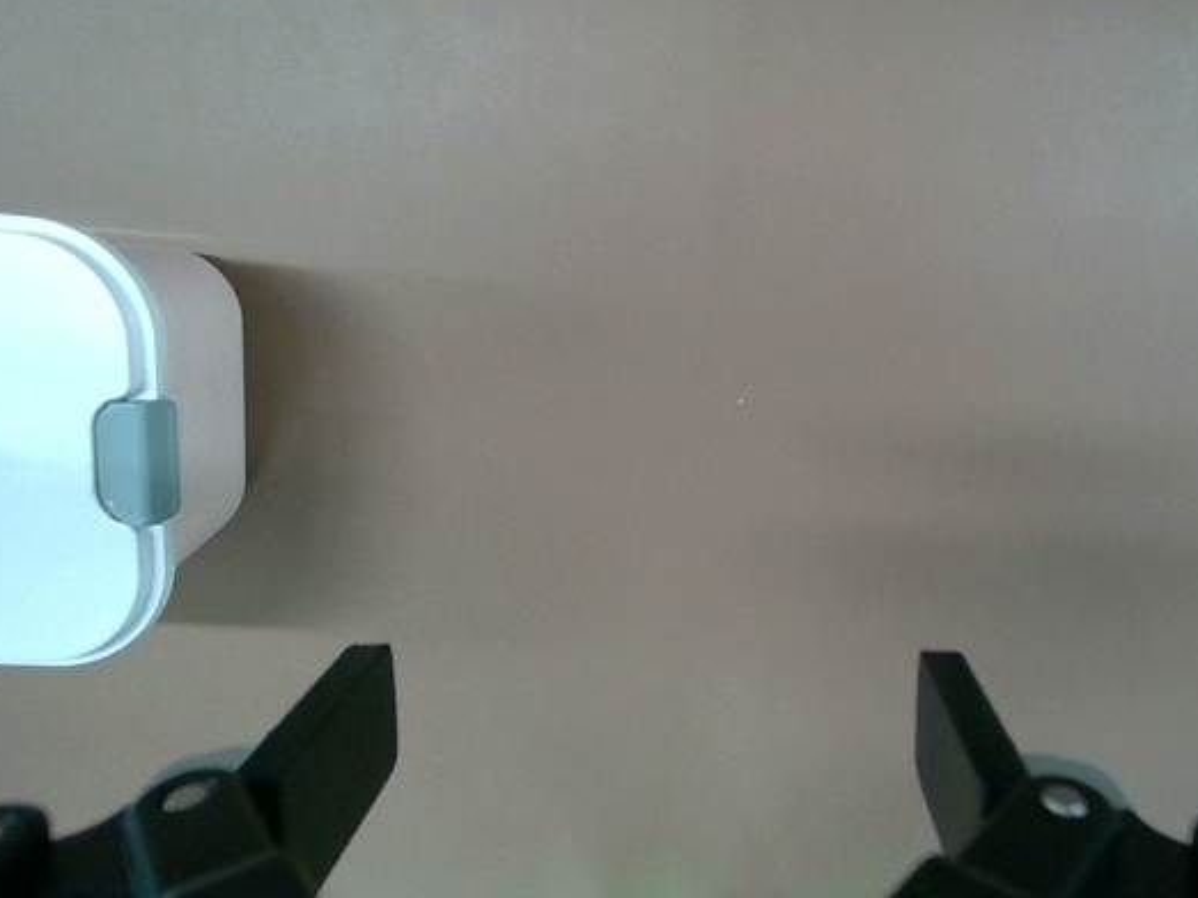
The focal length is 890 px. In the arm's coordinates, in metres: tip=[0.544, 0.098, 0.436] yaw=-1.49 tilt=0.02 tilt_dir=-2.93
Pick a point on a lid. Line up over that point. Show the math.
Lid: at (79, 421)
Where the gripper would land: (699, 351)
Offset right in the picture ≈ -0.306 m
Offset up in the picture ≈ -0.010 m
Picture right, in the arm's axes = (cos(yaw), sin(yaw)) = (cos(-1.49), sin(-1.49)) = (0.081, -0.997)
Picture up, in the arm's axes = (-sin(yaw), cos(yaw)) = (0.997, 0.081)
Move = offset right * picture right + offset up * picture up = -0.306 * (0.081, -0.997) + (-0.010) * (0.997, 0.081) = (-0.035, 0.304) m
Goal = tip + move = (0.544, 0.098) + (-0.035, 0.304) = (0.509, 0.402) m
Distance to move = sqrt((-0.035)^2 + 0.304^2) = 0.306 m
Lined up before moving (within 0.02 m)? 0.306 >= 0.02, so no
